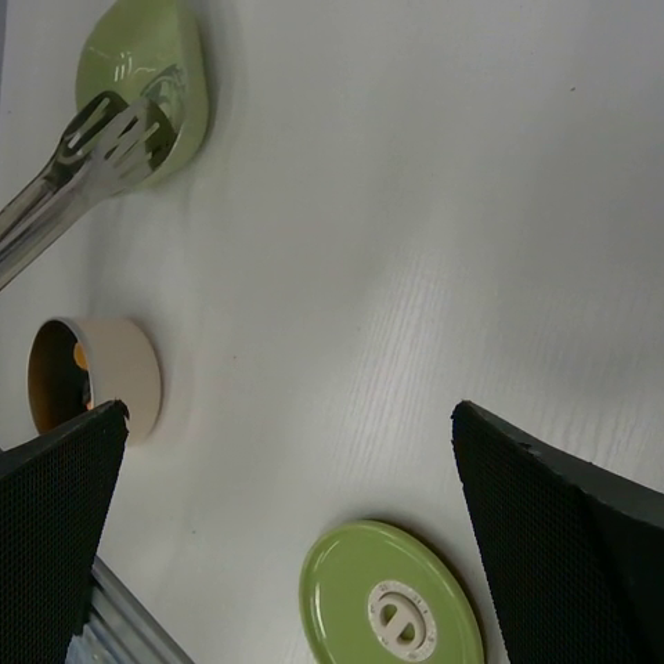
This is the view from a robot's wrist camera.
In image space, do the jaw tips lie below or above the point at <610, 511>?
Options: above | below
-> above
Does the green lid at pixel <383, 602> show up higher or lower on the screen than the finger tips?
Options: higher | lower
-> lower
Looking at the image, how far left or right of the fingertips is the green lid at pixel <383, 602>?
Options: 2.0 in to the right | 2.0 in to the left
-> 2.0 in to the right
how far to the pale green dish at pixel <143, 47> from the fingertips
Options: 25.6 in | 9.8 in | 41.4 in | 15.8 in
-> 15.8 in
